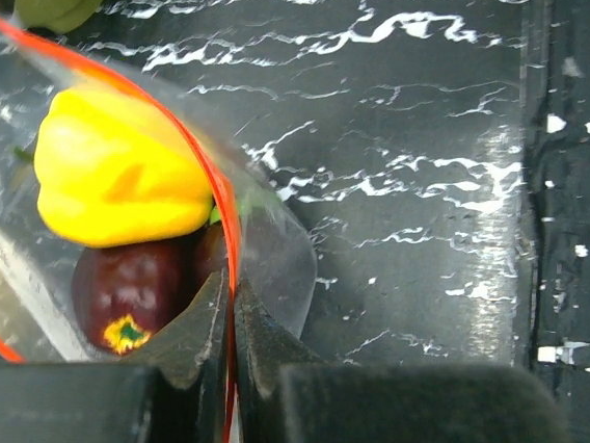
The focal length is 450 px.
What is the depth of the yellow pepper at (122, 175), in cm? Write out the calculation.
True size ≈ 7.0 cm
Edge pixels: (116, 91), (128, 244)
Size in pixels = √((128 - 116)² + (244 - 91)²) = 153 px
Distance = focal length · true size / size in pixels = 450 · 7.0 / 153 = 20.6 cm
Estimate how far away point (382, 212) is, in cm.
34.9
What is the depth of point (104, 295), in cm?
21.7
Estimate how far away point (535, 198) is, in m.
0.322
